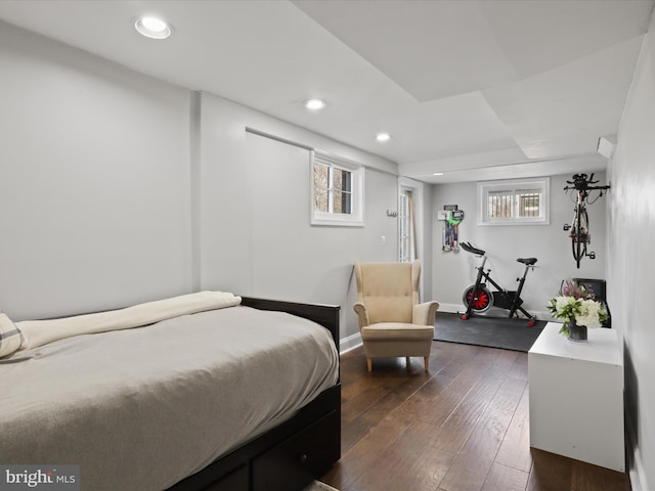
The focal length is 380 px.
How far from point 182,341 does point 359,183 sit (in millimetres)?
3269

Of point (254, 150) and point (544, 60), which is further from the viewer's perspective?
point (254, 150)

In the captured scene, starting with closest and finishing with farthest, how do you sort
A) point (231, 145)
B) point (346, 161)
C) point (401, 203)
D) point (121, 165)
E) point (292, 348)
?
point (292, 348)
point (121, 165)
point (231, 145)
point (346, 161)
point (401, 203)

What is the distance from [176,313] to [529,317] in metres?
5.25

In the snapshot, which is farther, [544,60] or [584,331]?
[584,331]

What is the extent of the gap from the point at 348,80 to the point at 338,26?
3.85 ft

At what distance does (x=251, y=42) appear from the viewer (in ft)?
6.73

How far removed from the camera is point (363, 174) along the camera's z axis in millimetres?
4621

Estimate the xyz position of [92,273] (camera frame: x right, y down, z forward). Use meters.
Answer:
(-1.35, 0.16, 2.18)

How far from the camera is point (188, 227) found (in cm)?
269

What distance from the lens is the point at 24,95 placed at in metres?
1.93

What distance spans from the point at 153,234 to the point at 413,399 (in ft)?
7.41

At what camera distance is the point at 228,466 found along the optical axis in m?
1.49

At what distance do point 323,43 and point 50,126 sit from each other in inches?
60.0

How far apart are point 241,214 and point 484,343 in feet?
10.8

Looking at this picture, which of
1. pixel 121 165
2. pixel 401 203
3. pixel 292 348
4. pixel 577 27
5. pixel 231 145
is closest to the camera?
pixel 577 27

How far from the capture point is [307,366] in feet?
6.11

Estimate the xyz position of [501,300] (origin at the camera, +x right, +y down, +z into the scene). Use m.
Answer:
(2.73, 0.86, 5.95)

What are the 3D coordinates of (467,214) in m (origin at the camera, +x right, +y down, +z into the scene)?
(2.40, -0.54, 6.54)

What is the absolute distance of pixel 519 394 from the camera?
3.05 metres

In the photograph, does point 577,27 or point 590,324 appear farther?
point 590,324

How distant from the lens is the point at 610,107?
2.51 m

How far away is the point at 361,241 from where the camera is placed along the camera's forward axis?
460 cm
